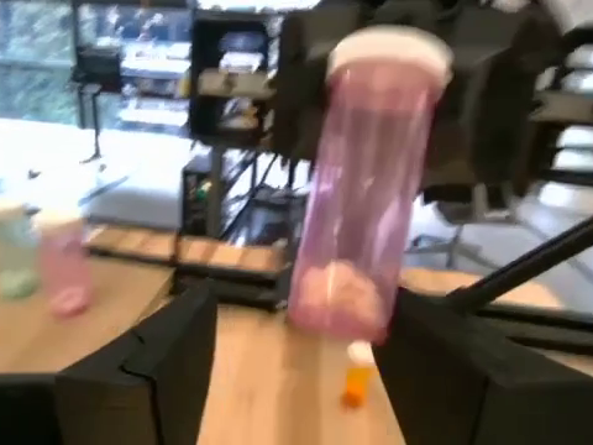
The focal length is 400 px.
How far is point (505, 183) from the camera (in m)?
0.14
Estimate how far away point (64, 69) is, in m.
4.20
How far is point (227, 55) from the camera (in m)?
0.19
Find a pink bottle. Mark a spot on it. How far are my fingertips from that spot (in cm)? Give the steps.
Where the fingertips would meet: at (289, 296), depth ≈ 11.0 cm
Pink bottle: at (66, 276), depth ≈ 23.4 cm
Ahead = object depth - fingertip depth = 23.4 - 11.0 = 12.4 cm
Right of the fingertips ≈ -12.0 cm
Down from the fingertips ≈ 1.0 cm
Straight-line distance = sqrt(ahead^2 + right^2 + down^2) = sqrt(12.4^2 + (-12.0)^2 + 1.0^2) = 17.3 cm
